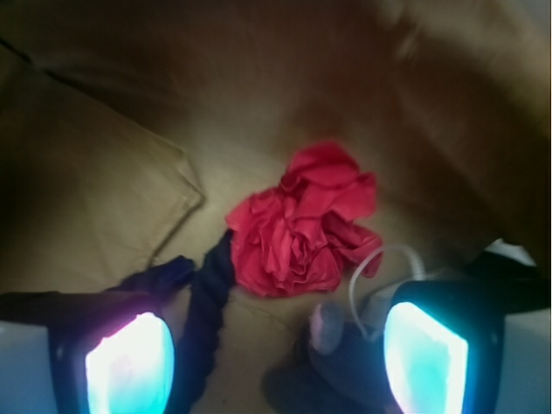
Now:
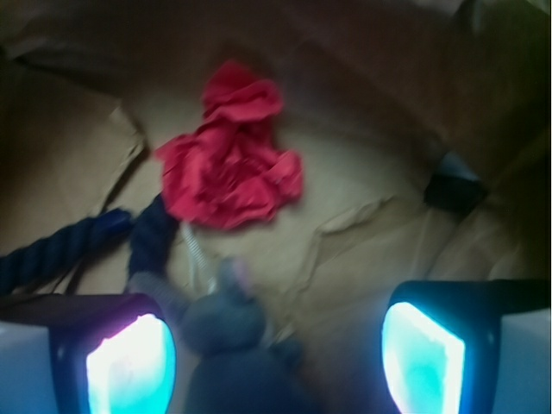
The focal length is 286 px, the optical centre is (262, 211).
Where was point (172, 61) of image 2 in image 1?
[240, 108]
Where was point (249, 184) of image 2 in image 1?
[323, 258]
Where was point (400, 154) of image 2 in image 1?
[453, 231]
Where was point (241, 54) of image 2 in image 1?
[327, 121]
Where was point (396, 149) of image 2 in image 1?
[450, 226]
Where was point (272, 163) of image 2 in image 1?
[356, 245]
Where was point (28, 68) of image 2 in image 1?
[52, 80]
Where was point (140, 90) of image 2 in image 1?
[195, 131]
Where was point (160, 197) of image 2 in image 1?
[220, 258]
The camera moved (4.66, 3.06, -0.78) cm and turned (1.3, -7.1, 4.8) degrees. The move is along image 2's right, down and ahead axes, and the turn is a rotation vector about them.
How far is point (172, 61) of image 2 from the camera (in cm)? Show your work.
In image 1: (240, 108)
Lens distortion: small
Without the rotation = (240, 108) rotated by (-1.3, 7.1, -4.8) degrees = (267, 116)
Shift in x = 267 - 172 = 95 px
Pixels from centre = 267 - 262 = 5 px
Depth = (focal length * move right - pixels from centre * move ahead) / shift = (286 * 4.66 - 5 * (-0.78)) / 95 = (1332.76 - (-3.9)) / 95 = 1336.66 / 95 = 14.1 cm
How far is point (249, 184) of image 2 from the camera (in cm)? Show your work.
In image 1: (323, 258)
Lens distortion: small
Without the rotation = (323, 258) rotated by (-1.3, 7.1, -4.8) degrees = (366, 260)
Shift in x = 366 - 249 = 117 px
Pixels from centre = 366 - 262 = 104 px
Depth = (focal length * move right - pixels from centre * move ahead) / shift = (286 * 4.66 - 104 * (-0.78)) / 117 = (1332.76 - (-81.12)) / 117 = 1413.88 / 117 = 12.1 cm
